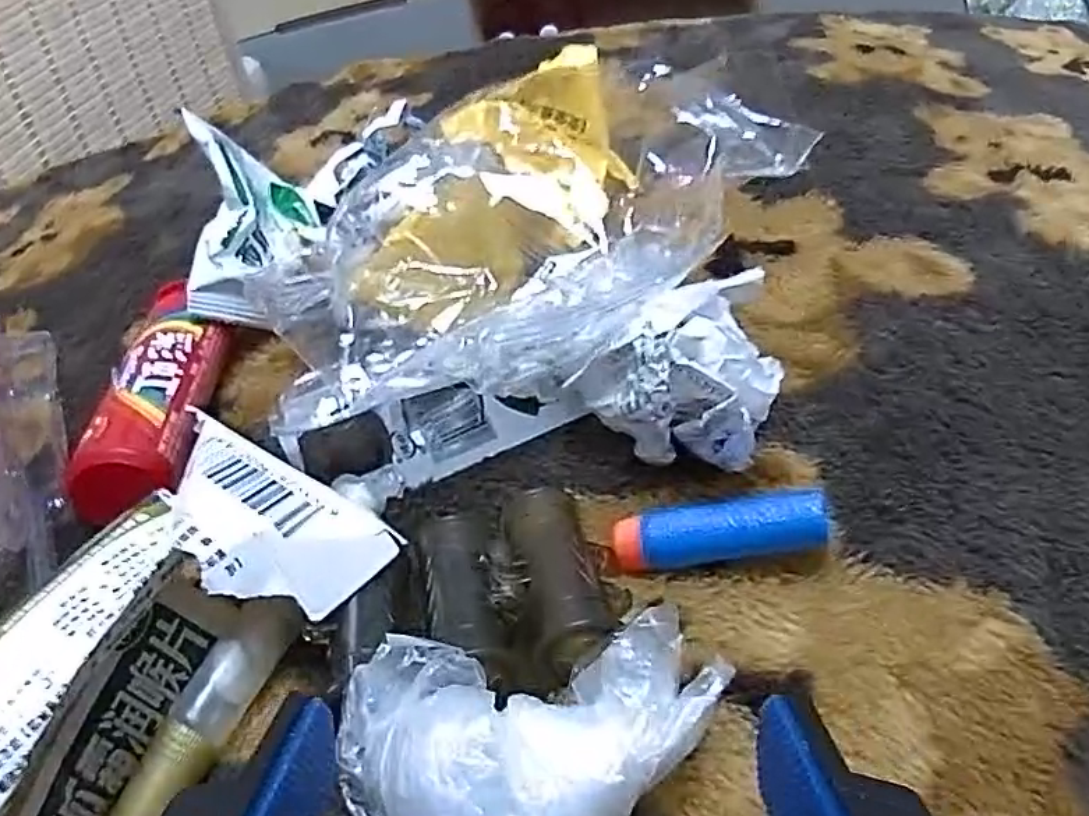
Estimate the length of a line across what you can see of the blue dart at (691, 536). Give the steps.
Actual span ~ 4.6 cm
Edge pixels: (607, 549), (832, 516)
Apparent span = sqrt((832 - 607)**2 + (549 - 516)**2) = 227 px
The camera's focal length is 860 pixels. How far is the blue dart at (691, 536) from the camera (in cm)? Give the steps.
Depth = focal length * actual span / apparent span = 860 * 4.6 / 227 = 17.4 cm
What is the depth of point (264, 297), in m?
0.262
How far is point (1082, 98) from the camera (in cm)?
31.9
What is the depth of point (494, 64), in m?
0.443
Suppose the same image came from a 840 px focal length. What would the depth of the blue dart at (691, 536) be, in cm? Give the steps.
Depth = focal length * actual span / apparent span = 840 * 4.6 / 227 = 17.0 cm
